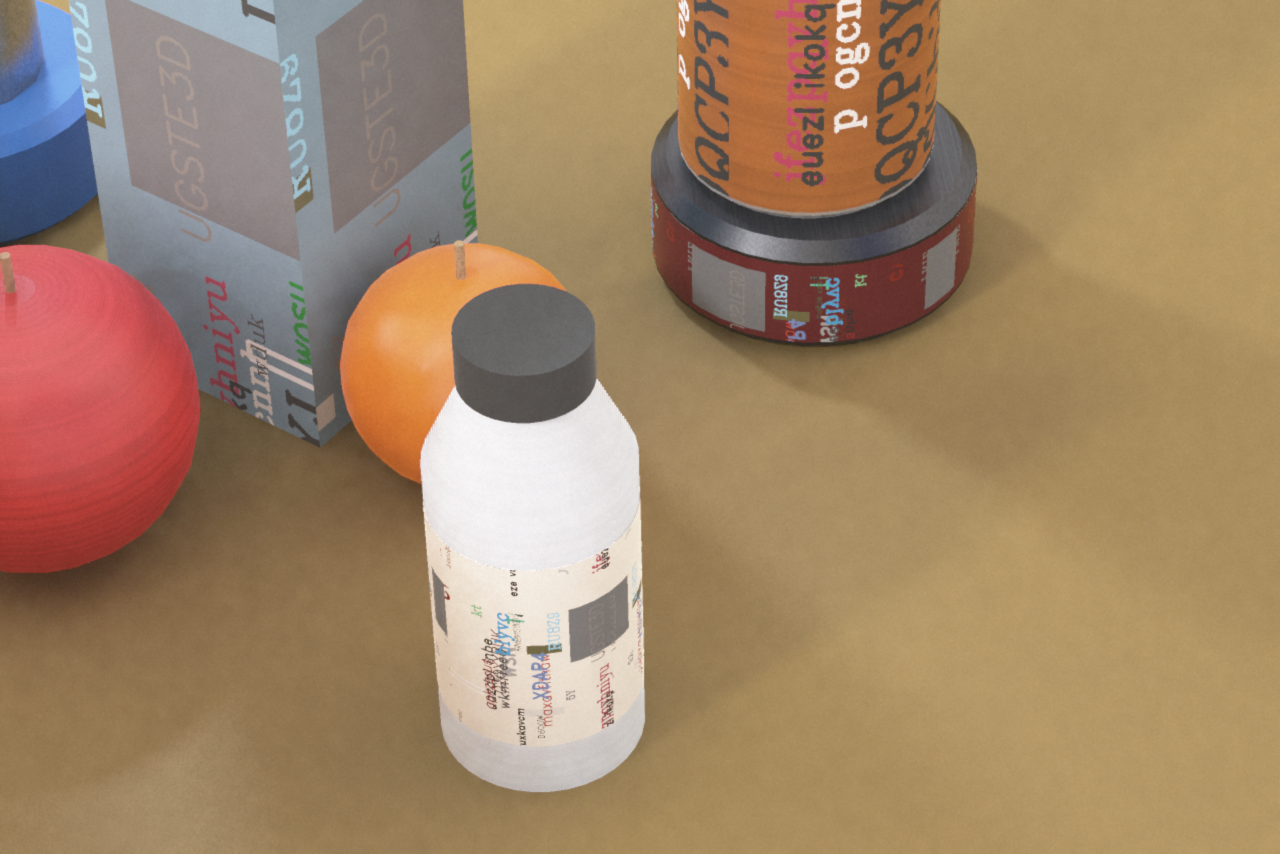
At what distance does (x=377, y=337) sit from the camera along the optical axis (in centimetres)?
82.4

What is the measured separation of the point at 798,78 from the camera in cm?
84.3

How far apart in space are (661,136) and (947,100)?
105 millimetres

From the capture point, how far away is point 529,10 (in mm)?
1009

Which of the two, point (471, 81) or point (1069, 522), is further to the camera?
point (471, 81)

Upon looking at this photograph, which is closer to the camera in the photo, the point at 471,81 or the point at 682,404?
the point at 682,404

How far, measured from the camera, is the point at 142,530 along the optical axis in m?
0.821

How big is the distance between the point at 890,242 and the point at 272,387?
0.159 meters

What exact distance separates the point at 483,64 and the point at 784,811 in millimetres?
298

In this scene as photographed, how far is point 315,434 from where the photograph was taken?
2.834 ft

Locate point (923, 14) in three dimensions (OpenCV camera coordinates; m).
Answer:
(0.070, -0.101, 0.848)

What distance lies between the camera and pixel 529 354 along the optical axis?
0.713 metres

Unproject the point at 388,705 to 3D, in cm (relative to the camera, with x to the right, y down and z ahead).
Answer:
(-5.8, 6.4, 80.0)

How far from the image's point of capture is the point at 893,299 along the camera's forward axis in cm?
88.3

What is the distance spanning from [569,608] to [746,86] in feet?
0.552

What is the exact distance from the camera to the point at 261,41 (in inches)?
31.01

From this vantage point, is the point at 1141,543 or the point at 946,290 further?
the point at 946,290
